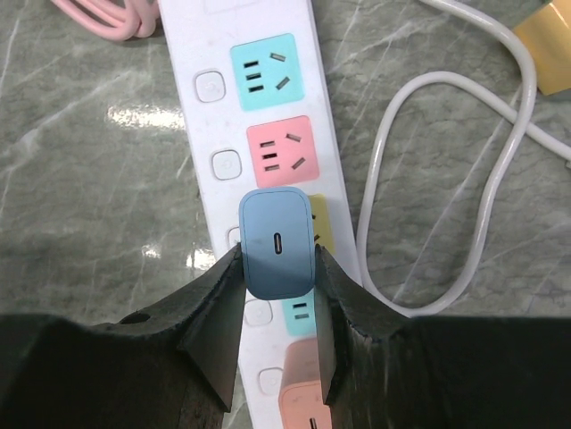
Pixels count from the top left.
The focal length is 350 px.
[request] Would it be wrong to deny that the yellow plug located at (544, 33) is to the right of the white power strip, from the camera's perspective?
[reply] yes
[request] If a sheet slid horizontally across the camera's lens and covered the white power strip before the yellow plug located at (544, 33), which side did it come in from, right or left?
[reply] left
